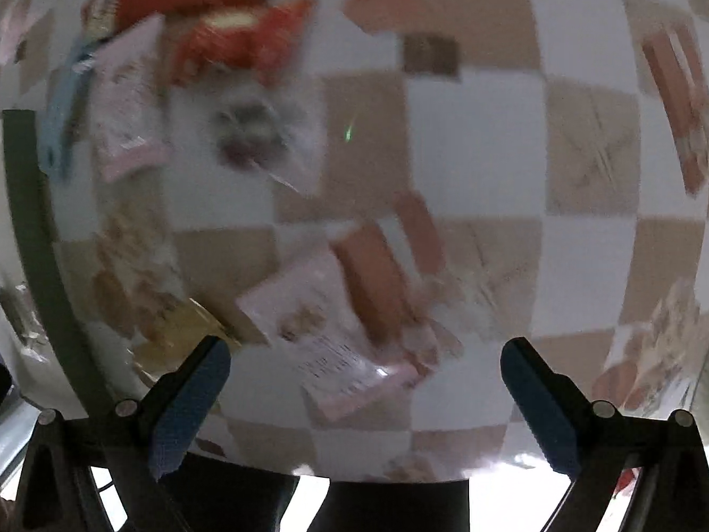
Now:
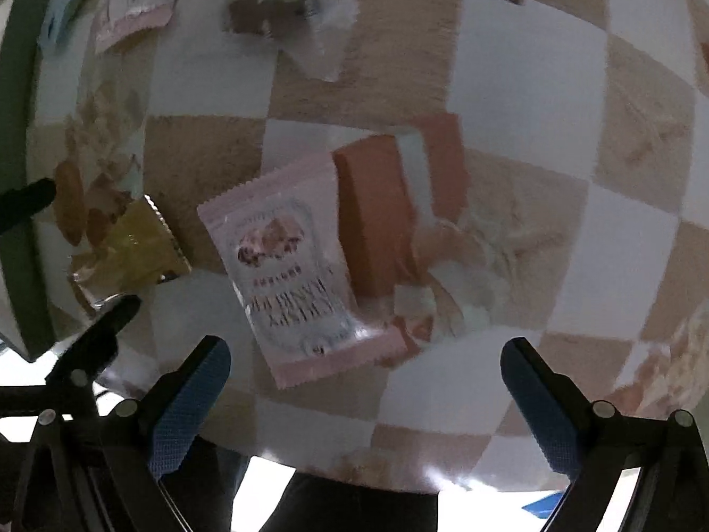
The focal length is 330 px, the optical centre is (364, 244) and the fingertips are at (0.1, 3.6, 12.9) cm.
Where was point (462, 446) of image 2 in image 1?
[485, 437]
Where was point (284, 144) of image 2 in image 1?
[292, 243]
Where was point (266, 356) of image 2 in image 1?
[316, 400]
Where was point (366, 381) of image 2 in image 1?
[395, 401]
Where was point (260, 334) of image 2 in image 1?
[308, 386]
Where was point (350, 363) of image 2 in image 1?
[379, 393]
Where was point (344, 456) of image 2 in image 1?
[392, 462]
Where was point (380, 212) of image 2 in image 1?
[378, 282]
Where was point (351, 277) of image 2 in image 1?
[367, 332]
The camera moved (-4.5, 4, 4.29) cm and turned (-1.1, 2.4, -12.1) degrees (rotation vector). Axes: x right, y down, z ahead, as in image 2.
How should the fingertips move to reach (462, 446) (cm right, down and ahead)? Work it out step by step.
Match in image 1: (485, 437)
Lens distortion: too large to triangulate
Depth: about 14.6 cm
Right of the camera: about 5.2 cm
Down from the camera: about 10.8 cm
Offset = (right, down, depth) - fingertips = (5.2, 10.8, 14.6) - (0.1, 3.6, 12.9) = (5.1, 7.2, 1.7) cm
Between the fingers? no
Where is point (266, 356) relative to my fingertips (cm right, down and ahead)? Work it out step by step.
Match in image 1: (316, 400)
Lens distortion: too large to triangulate
Depth: about 13.9 cm
Right of the camera: about -4.4 cm
Down from the camera: about 5.1 cm
Offset = (right, down, depth) - fingertips = (-4.4, 5.1, 13.9) - (0.1, 3.6, 12.9) = (-4.5, 1.5, 1.0) cm
Between the fingers? maybe
